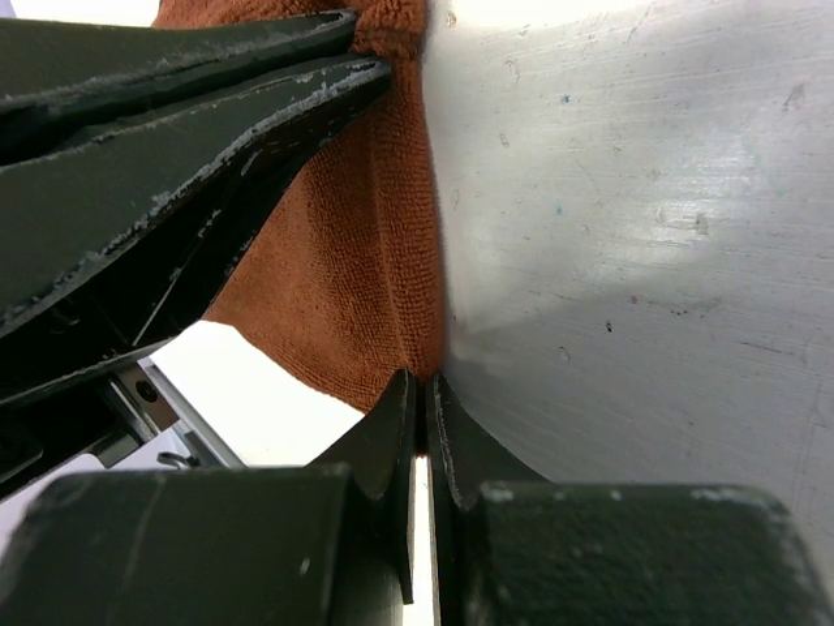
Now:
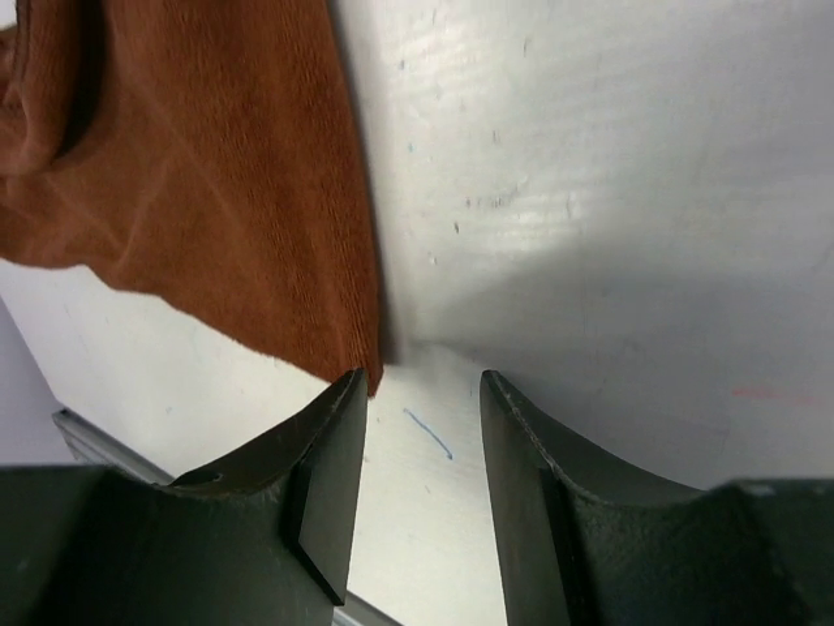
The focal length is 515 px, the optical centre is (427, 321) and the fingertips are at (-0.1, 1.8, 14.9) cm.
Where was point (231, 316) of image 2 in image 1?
[294, 349]
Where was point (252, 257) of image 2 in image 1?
[310, 287]
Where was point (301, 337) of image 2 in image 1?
[365, 374]
